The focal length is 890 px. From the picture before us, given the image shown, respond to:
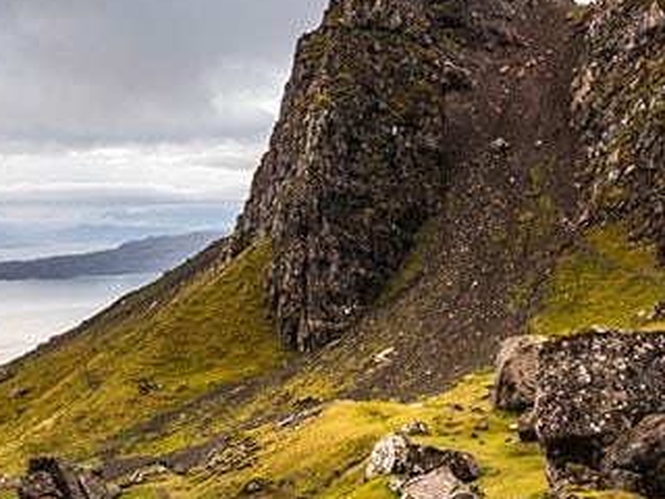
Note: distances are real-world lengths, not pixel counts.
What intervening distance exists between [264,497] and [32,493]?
18.3 meters

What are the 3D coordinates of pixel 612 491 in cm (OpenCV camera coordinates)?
(1136, 988, 3490)

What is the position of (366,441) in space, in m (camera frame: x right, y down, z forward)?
(2.72, 15.04, 68.11)

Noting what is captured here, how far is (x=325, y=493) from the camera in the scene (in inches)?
2385

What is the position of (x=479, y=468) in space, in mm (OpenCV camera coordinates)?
(8466, 12723, 50111)

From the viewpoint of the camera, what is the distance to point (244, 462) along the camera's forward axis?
78496mm

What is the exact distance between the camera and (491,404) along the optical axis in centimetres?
7337

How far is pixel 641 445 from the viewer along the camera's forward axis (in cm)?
3668

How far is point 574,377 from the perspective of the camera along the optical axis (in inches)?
1686

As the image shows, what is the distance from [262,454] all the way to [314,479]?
13777mm

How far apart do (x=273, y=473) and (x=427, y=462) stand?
19.6 meters

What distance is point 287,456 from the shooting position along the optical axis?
72.8 metres

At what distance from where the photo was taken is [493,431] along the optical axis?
207 ft

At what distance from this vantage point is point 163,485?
77975 mm

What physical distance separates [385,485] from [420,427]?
13485 mm

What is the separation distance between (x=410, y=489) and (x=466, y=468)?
5.11 meters

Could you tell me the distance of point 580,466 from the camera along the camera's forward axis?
134 feet

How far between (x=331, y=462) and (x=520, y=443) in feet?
54.7
